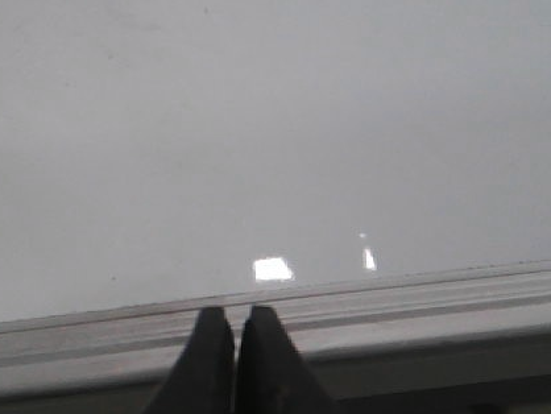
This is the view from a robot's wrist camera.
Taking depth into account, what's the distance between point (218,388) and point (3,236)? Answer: roughly 11.9 centimetres
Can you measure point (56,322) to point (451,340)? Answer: roughly 10.7 centimetres
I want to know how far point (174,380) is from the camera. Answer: roughly 8.7 centimetres
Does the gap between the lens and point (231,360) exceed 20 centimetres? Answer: nope
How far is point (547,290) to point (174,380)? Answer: roughly 13.8 centimetres
